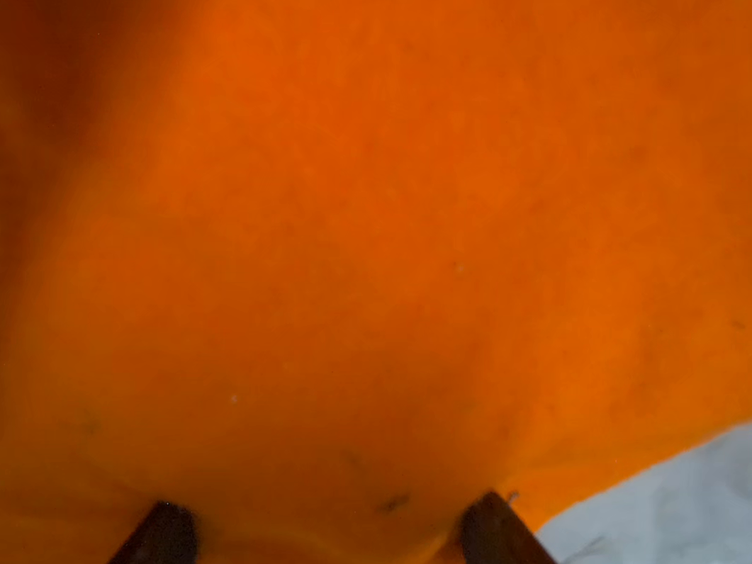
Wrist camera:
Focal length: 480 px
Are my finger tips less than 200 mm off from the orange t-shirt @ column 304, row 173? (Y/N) Y
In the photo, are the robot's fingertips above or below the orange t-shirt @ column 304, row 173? below
